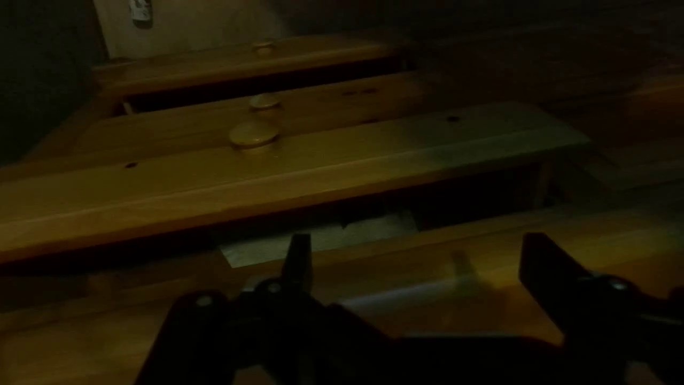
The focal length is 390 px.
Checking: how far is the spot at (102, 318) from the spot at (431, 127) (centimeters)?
approx. 27.9cm

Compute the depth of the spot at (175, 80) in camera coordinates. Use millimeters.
approx. 639mm

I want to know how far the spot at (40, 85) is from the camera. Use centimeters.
approx. 89.3cm

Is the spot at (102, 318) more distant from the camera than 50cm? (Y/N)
N

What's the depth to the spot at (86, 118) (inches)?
approx. 23.8in

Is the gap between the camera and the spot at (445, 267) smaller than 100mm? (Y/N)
N

